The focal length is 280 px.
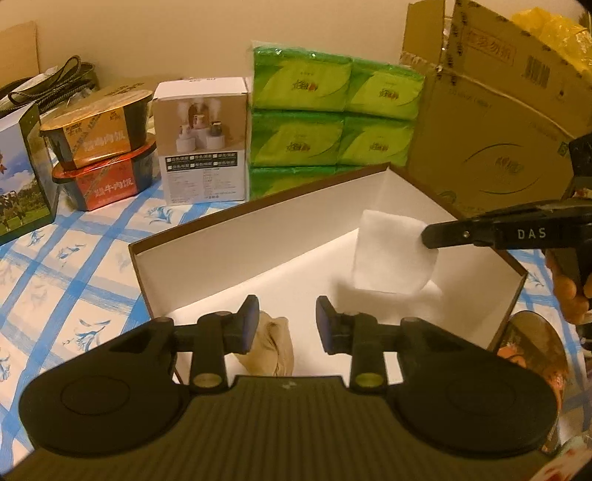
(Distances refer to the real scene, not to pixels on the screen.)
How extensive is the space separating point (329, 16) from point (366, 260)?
860 mm

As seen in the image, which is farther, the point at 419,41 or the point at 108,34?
the point at 108,34

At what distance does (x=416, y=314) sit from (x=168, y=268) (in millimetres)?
297

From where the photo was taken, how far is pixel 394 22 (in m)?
0.66

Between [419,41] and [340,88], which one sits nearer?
[340,88]

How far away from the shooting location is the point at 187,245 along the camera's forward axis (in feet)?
0.79

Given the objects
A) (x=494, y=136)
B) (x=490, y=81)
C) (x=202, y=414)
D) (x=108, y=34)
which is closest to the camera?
(x=202, y=414)

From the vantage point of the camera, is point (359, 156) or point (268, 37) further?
point (268, 37)

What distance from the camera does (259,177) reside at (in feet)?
1.27

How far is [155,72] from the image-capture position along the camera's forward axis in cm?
83.7

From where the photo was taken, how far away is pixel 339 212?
0.36m

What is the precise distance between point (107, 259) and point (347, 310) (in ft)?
1.08

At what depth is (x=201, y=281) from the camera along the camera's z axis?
0.28m

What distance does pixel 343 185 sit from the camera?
0.33m

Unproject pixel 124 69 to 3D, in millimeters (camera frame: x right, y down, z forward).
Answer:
(-657, -663, 813)

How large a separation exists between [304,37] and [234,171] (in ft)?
2.17

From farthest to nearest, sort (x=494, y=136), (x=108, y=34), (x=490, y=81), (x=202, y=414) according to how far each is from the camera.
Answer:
(x=108, y=34), (x=494, y=136), (x=490, y=81), (x=202, y=414)

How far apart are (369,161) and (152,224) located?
352 mm

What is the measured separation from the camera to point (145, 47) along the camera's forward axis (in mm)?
762

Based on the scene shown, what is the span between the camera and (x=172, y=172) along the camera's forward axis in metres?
0.39

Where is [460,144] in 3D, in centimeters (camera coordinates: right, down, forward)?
(28.5, -14.9, 37.5)

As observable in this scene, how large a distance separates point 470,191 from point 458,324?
0.26m

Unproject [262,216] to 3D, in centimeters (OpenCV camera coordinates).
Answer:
(-2.6, -1.8, 27.6)
